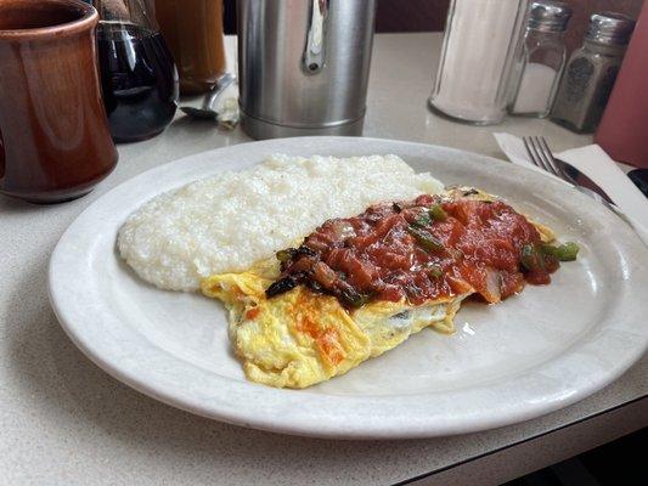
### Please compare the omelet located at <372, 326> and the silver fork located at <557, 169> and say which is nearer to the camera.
Going with the omelet.

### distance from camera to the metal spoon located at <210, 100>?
Around 70.4 cm.

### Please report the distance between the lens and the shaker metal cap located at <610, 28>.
66.1 cm from the camera.

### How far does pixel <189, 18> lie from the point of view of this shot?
Looks like 66.1 cm.

